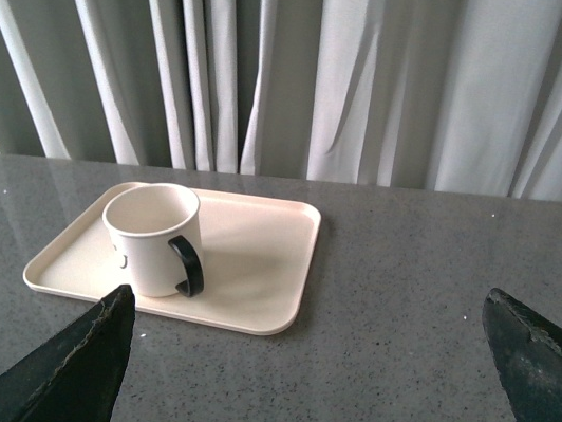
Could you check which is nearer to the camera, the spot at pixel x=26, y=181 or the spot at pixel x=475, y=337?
Looks like the spot at pixel x=475, y=337.
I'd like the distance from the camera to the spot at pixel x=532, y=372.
About 0.083 m from the camera.
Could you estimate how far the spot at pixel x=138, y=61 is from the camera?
About 0.625 m from the camera.
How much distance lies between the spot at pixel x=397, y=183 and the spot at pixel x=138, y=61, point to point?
About 0.433 m, straight-line.
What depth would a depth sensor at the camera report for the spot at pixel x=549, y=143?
0.542 m.
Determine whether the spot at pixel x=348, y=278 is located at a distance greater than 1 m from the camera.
Nope.
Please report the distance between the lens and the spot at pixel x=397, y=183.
It's about 0.643 m away.
